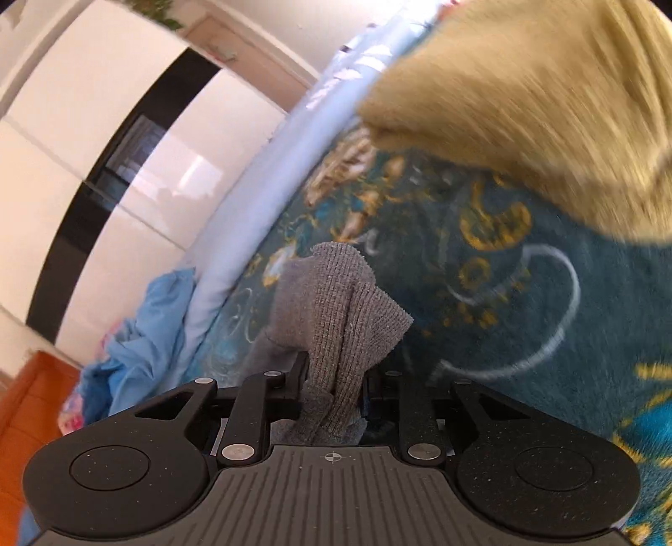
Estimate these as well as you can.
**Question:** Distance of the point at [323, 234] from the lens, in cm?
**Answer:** 30.7

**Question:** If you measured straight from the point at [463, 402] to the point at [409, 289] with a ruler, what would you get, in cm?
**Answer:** 10.0

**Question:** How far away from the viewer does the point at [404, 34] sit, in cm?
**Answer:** 48.9

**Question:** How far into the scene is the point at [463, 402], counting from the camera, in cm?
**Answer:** 7.4

